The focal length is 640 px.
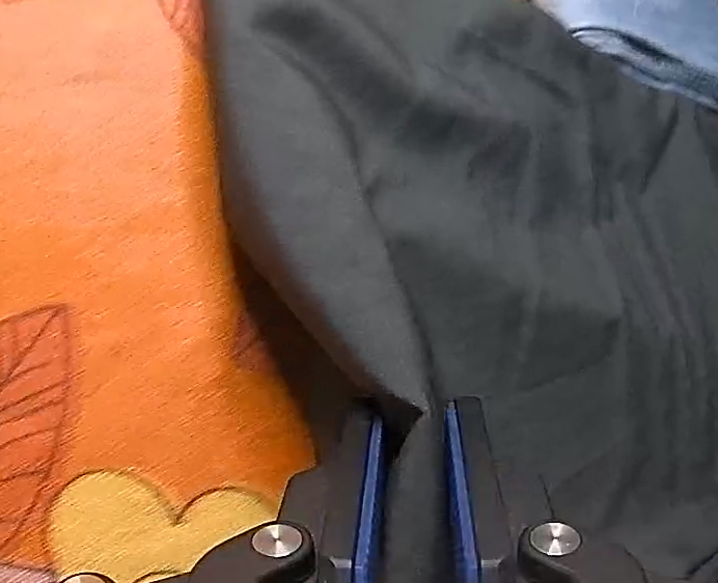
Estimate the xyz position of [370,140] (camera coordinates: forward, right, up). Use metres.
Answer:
(0.164, 0.003, 0.040)

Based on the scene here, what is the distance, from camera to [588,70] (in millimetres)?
236

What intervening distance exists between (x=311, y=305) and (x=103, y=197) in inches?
2.14

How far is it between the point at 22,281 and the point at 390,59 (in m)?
0.112

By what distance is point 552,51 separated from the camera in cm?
22.2

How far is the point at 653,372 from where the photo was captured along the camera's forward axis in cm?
20.7

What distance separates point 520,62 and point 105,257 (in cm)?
15.6

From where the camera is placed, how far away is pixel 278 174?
136mm

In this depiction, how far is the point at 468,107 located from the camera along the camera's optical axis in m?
0.183

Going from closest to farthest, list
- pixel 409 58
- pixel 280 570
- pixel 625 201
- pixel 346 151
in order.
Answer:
pixel 280 570
pixel 346 151
pixel 409 58
pixel 625 201

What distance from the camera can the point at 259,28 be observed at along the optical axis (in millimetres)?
150

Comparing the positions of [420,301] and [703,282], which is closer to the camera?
[420,301]

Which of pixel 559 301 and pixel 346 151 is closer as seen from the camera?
pixel 346 151

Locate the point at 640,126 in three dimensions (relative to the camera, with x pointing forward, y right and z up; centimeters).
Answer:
(25.6, 12.4, 7.3)

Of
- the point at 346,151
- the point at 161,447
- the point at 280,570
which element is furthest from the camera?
the point at 346,151

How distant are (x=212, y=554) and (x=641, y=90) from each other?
26.7 centimetres

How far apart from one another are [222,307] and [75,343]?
0.037m

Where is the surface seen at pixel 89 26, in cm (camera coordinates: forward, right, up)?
(14.4, -7.1, 6.7)

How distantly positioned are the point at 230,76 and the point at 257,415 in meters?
0.079

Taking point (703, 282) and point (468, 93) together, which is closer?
point (468, 93)

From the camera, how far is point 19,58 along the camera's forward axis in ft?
0.428

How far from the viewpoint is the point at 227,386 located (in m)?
0.141

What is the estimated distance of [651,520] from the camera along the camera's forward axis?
19.2cm
